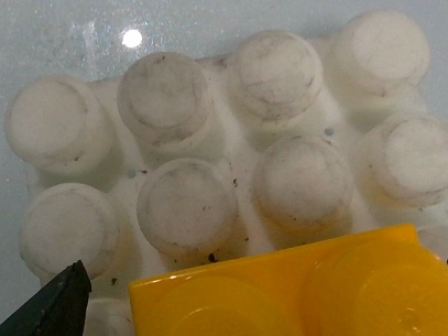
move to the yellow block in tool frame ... 0.009 m to the right, 0.002 m down, 0.019 m back.
